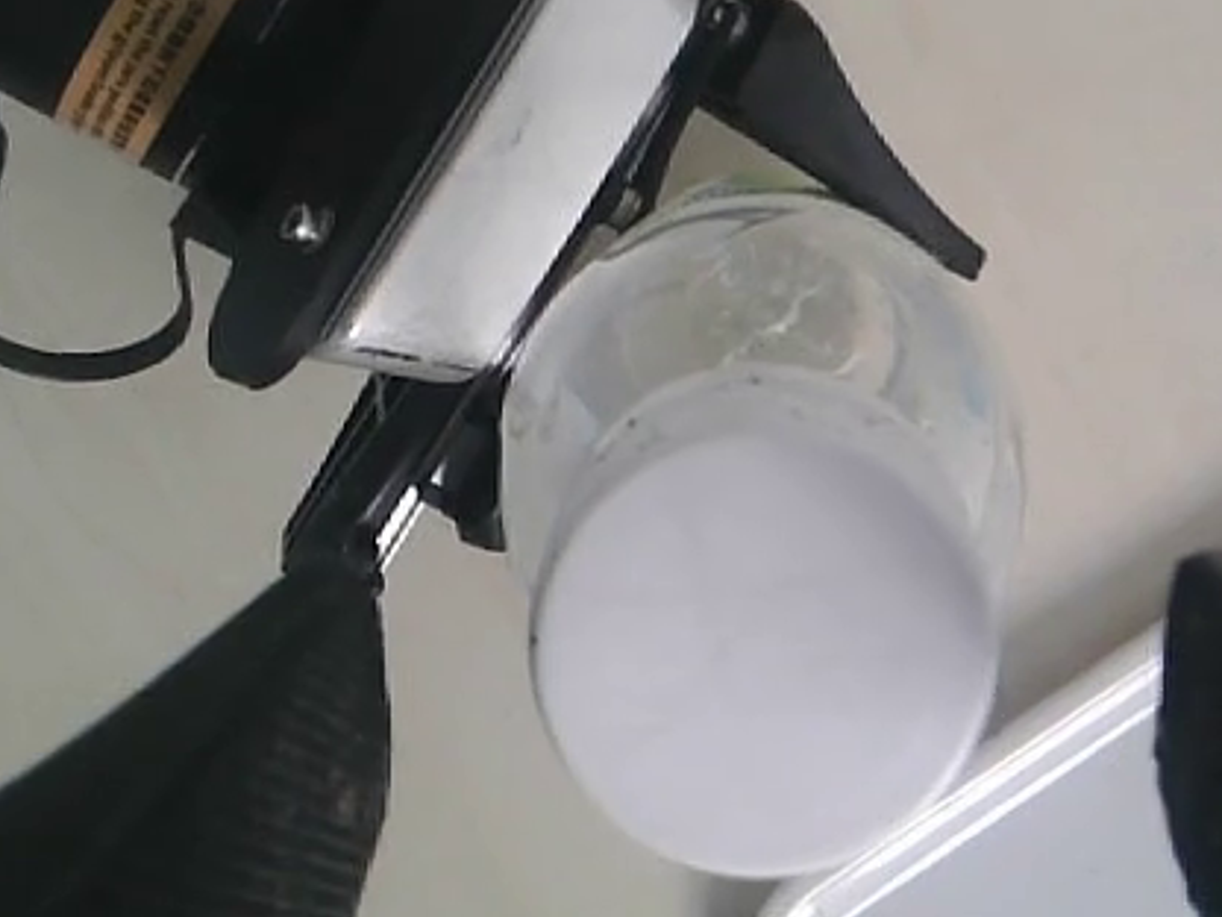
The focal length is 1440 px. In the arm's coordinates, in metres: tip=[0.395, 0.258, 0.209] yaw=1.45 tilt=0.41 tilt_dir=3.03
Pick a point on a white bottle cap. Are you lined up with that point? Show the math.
White bottle cap: pixel (759, 651)
Spot straight below the gripper: (782, 668)
Error right in the picture ≈ -0.001 m
Error up in the picture ≈ 0.003 m
Picture right, in the arm's axes = (cos(yaw), sin(yaw)) = (cos(1.45), sin(1.45)) = (0.121, 0.993)
Picture up, in the arm's axes = (-sin(yaw), cos(yaw)) = (-0.993, 0.121)
Move = error right * picture right + error up * picture up = -0.001 * (0.121, 0.993) + 0.003 * (-0.993, 0.121) = (-0.003, -0.001) m
New position = tip + move = (0.395, 0.258) + (-0.003, -0.001) = (0.392, 0.257) m
Length of the move = sqrt((-0.003)^2 + (-0.001)^2) = 0.003 m
Lined up (within 0.02 m)? 0.003 < 0.02, so yes
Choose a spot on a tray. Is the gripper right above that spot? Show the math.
Tray: pixel (1061, 906)
Spot straight below the gripper: (782, 668)
Error right in the picture ≈ 0.074 m
Error up in the picture ≈ -0.101 m
Picture right, in the arm's axes = (cos(yaw), sin(yaw)) = (cos(1.45), sin(1.45)) = (0.121, 0.993)
Picture up, in the arm's axes = (-sin(yaw), cos(yaw)) = (-0.993, 0.121)
Move = error right * picture right + error up * picture up = 0.074 * (0.121, 0.993) + (-0.101) * (-0.993, 0.121) = (0.109, 0.061) m
New position = tip + move = (0.395, 0.258) + (0.109, 0.061) = (0.504, 0.319) m
Length of the move = sqrt(0.109^2 + 0.061^2) = 0.125 m
Lined up (within 0.02 m)? 0.125 >= 0.02, so no
